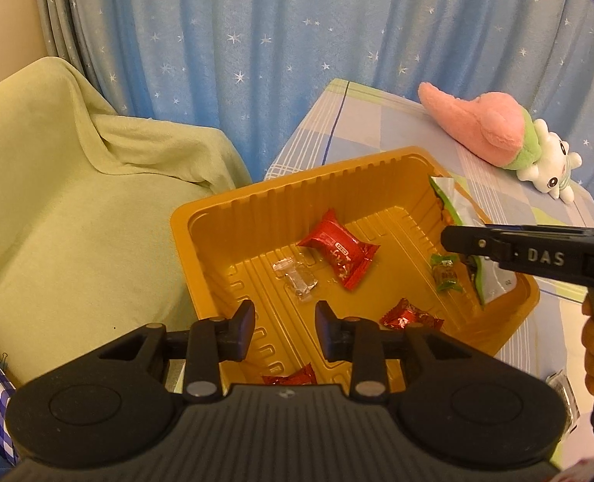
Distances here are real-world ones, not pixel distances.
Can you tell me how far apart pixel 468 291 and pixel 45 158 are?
1.05 m

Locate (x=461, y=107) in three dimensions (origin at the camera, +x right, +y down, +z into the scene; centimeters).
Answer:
(28.8, -22.9, 40.2)

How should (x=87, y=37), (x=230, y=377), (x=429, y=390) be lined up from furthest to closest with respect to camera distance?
(x=87, y=37) → (x=230, y=377) → (x=429, y=390)

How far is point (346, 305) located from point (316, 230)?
7.1 centimetres

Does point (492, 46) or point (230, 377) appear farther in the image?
point (492, 46)

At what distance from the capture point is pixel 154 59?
661mm

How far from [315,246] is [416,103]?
19.02 inches

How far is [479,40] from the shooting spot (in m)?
0.47

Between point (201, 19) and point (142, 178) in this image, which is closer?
point (201, 19)

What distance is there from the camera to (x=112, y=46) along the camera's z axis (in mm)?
611

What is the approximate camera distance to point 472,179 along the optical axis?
0.39 meters

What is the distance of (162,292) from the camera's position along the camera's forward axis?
588mm

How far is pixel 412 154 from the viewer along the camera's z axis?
0.934 feet

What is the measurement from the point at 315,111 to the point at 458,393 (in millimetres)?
467

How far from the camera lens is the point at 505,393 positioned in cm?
4.9

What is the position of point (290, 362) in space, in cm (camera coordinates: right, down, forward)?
(-0.4, 9.5, 21.0)

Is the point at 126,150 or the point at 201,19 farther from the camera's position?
the point at 126,150

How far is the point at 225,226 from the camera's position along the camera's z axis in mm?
230

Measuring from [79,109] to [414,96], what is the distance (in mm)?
982

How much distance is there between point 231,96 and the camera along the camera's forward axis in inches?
27.96

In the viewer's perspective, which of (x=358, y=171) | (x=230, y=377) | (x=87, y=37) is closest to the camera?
(x=230, y=377)

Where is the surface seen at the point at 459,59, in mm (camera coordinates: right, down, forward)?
(411, -450, 525)

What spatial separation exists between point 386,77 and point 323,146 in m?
0.36
